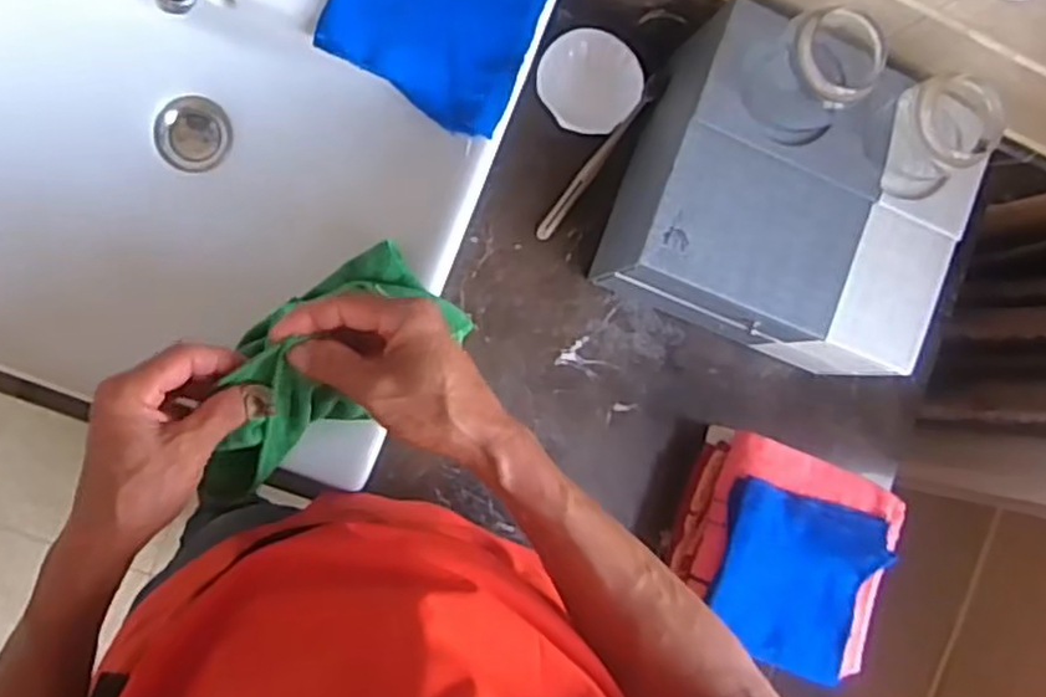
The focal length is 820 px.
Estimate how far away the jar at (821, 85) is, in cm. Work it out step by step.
Endpoints: (751, 118), (872, 22)
Real size ≈ 11.4 cm
Apparent size = √((872 - 751)² + (118 - 22)²) = 154 px
Distance from the camera = focal length · real size / apparent size = 820 · 11.4 / 154 = 60.7 cm
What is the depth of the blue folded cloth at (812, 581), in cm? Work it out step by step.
Endpoints: (824, 500), (770, 667)
Real size ≈ 15.0 cm
Apparent size = √((824 - 770)² + (667 - 500)²) = 176 px
Distance from the camera = focal length · real size / apparent size = 820 · 15.0 / 176 = 69.9 cm
